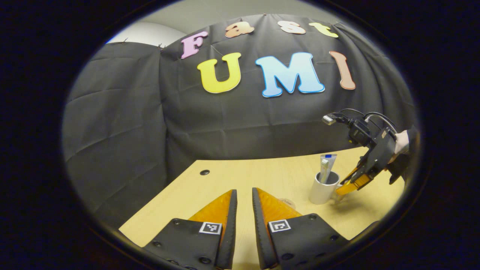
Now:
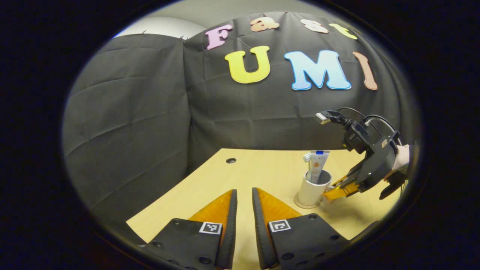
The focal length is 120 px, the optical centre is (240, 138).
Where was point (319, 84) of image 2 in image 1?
[290, 89]
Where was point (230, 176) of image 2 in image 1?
[203, 187]
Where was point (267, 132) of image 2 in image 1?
[240, 142]
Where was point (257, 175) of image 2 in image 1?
[229, 186]
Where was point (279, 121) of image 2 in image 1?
[251, 130]
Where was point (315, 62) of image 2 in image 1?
[287, 66]
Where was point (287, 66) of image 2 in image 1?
[257, 72]
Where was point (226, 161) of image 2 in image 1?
[200, 173]
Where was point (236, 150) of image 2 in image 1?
[210, 162]
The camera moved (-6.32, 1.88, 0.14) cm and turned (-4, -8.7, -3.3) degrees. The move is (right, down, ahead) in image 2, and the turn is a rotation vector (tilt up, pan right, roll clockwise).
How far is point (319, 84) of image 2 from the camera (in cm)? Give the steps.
In image 1: (290, 89)
Lens distortion: too large to triangulate
Depth ≈ 54.5 cm
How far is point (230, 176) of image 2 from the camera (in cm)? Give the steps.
In image 1: (203, 187)
Lens distortion: too large to triangulate
Depth ≈ 57.8 cm
